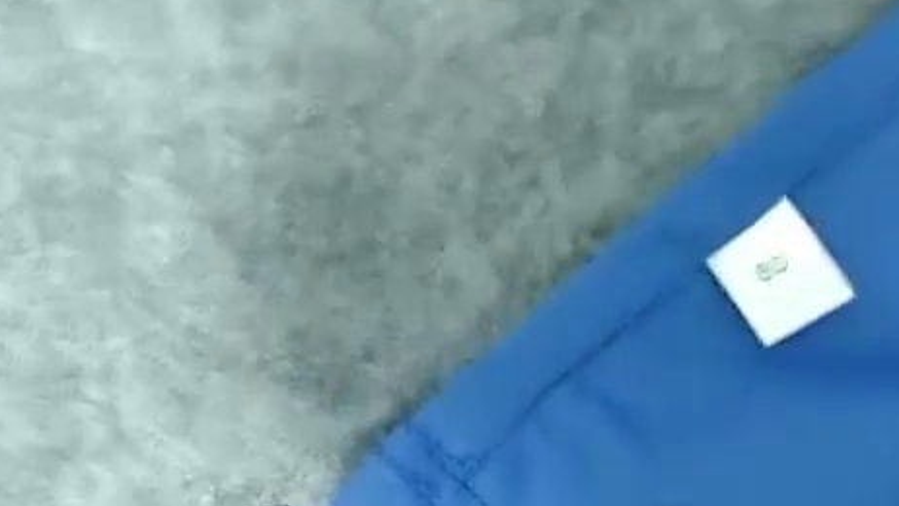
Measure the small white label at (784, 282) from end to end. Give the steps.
True size ~ 1.7 cm
Edges: (747, 229), (812, 321)
Size in the image = sqrt((812 - 747)**2 + (321 - 229)**2) = 113 px
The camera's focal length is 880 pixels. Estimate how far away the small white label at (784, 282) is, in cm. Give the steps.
Depth = focal length * true size / size in the image = 880 * 1.7 / 113 = 13.2 cm
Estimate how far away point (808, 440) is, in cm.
13.3
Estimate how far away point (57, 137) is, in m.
0.14
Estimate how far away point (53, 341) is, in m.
0.14
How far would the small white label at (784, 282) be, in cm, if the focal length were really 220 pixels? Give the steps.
Depth = focal length * true size / size in the image = 220 * 1.7 / 113 = 3.3 cm
